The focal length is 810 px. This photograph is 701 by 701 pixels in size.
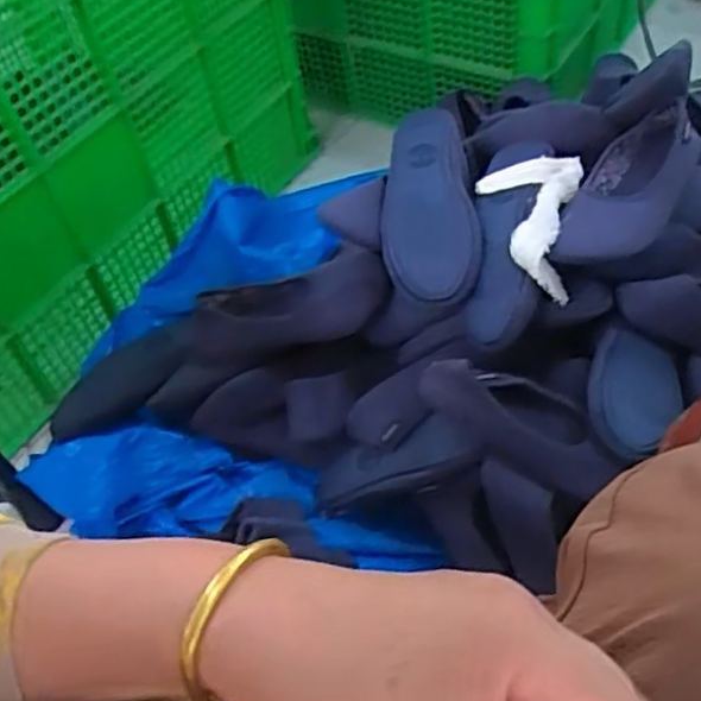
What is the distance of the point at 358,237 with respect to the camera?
0.92 meters

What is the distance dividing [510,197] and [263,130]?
633 millimetres

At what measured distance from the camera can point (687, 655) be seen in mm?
258

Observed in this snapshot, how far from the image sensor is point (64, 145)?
1055 mm

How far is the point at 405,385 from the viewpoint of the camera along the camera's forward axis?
912mm

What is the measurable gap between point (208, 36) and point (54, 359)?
504 mm

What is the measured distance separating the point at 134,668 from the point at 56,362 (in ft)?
3.33

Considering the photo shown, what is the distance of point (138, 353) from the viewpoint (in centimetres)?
114.4

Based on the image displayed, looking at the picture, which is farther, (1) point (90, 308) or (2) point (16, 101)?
(1) point (90, 308)

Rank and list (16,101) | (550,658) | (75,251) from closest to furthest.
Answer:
(550,658) < (16,101) < (75,251)

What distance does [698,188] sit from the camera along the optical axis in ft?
2.82

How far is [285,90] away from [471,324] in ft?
2.24

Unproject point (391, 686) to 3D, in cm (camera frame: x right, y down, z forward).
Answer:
(1.1, 8.7, 20.3)

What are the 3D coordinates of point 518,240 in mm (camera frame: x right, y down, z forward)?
(166, -104, 781)

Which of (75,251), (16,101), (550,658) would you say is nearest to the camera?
(550,658)

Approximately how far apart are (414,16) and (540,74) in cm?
24.2

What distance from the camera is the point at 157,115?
1.16 metres

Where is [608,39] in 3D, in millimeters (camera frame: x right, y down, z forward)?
(479, -564, 1480)

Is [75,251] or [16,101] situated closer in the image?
[16,101]

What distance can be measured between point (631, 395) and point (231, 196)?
0.70m

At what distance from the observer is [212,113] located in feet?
4.07

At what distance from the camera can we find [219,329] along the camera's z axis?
40.15 inches
